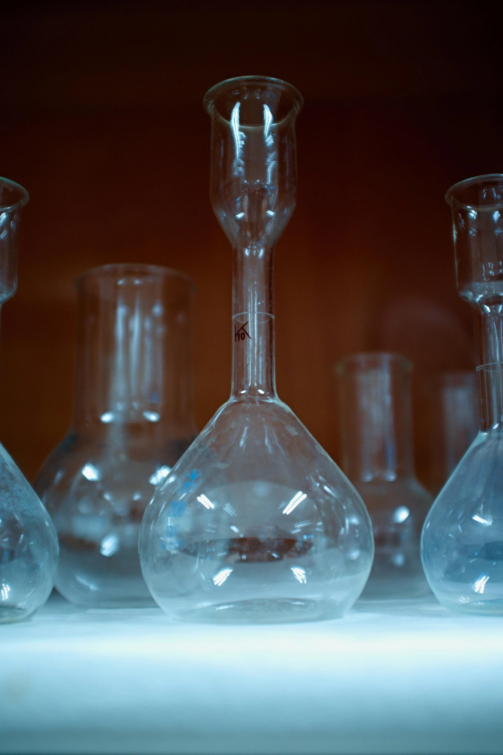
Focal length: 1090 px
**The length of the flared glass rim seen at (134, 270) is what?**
4.4 centimetres

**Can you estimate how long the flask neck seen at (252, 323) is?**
5.1 centimetres

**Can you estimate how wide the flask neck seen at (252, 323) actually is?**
1.4 centimetres

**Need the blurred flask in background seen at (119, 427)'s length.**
12.9 centimetres

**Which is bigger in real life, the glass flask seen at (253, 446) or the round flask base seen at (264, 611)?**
the glass flask

